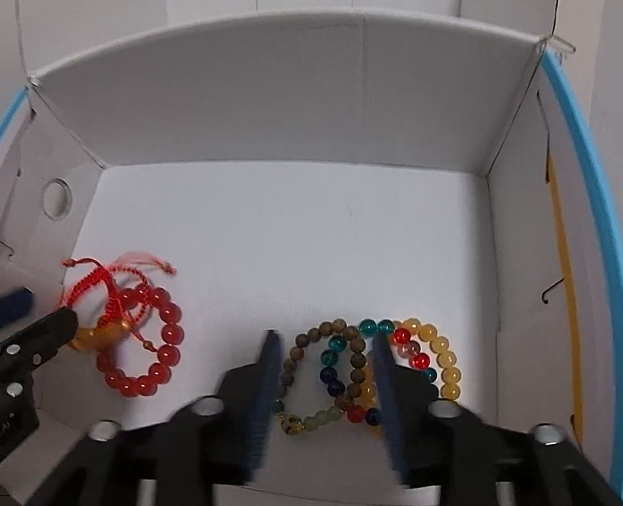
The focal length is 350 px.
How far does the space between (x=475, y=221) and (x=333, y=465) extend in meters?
0.179

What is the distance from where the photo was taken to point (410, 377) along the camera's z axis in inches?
3.69

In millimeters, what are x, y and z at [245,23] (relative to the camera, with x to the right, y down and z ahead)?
(-36, -117, 149)

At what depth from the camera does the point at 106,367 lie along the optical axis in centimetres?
20.2

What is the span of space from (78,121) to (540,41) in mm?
315

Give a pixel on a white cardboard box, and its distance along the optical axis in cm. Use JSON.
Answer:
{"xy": [287, 78], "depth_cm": 18.2}

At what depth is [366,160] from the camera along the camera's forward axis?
0.240 m

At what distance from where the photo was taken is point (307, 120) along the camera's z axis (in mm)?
212

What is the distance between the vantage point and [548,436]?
0.190 feet

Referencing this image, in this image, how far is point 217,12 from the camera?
1.082ft

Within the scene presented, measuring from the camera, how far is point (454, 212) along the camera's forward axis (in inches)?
8.75

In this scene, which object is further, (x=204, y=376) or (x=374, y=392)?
(x=204, y=376)

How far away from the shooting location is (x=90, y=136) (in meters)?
0.236

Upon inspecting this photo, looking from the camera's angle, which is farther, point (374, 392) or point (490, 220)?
point (490, 220)

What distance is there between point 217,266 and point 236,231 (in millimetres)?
28

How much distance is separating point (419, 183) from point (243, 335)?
0.513ft

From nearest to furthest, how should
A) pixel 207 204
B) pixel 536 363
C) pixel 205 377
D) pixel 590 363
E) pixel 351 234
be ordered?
pixel 590 363, pixel 536 363, pixel 205 377, pixel 351 234, pixel 207 204

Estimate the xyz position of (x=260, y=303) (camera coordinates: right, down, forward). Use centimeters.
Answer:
(-3.2, 3.2, 21.5)
